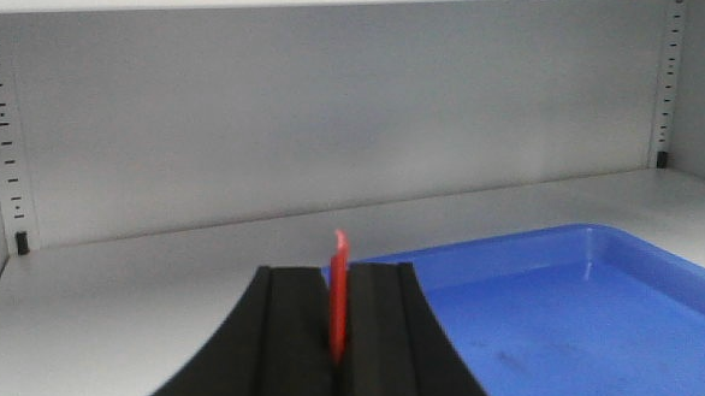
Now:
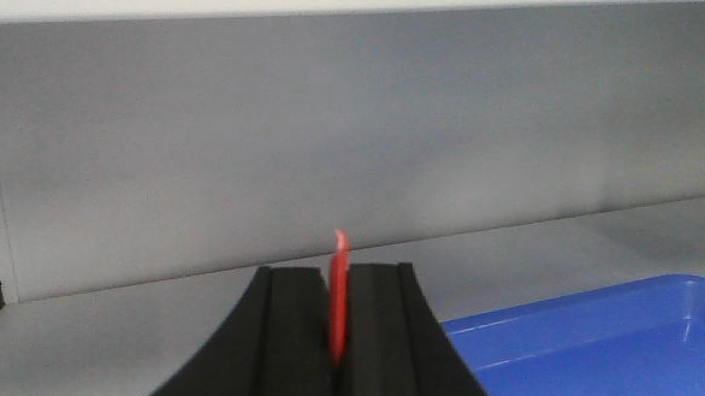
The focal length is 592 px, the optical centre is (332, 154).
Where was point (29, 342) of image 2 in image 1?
[52, 277]
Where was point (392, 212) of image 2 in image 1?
[358, 179]
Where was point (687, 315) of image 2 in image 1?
[588, 256]
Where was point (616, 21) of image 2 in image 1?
[551, 16]
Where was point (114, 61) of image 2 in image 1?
[121, 49]
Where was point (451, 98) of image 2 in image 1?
[408, 81]
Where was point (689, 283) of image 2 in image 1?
[589, 230]
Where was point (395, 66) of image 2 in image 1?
[358, 54]
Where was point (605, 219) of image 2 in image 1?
[544, 187]
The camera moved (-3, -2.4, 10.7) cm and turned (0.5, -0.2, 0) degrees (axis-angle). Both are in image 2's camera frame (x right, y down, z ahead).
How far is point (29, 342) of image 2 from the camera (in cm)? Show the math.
In image 1: (52, 277)
Lens distortion: small
Corrected for the turn = (52, 277) rotated by (-0.5, 0.2, 0) degrees = (54, 282)
Shift in y = 282 - 342 = -60 px
Pixels from centre = 282 - 154 = 128 px
Depth = (focal length · move down - pixels from centre · move ahead) / shift = (592 · (-2.4) - 128 · 10.7) / (-60) = (-1420.8 - 1369.6) / (-60) = -2790.4 / (-60) = 46.5 cm
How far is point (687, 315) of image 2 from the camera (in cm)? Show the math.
In image 1: (588, 256)
Lens distortion: small
Corrected for the turn = (588, 256) rotated by (-0.5, 0.2, 0) degrees = (591, 261)
Shift in x = 591 - 687 = -96 px
Pixels from centre = 591 - 332 = 259 px
Depth = (focal length · move right - pixels from centre · move ahead) / shift = (592 · (-3) - 259 · 10.7) / (-96) = (-1776 - 2771.3) / (-96) = -4547.3 / (-96) = 47.4 cm
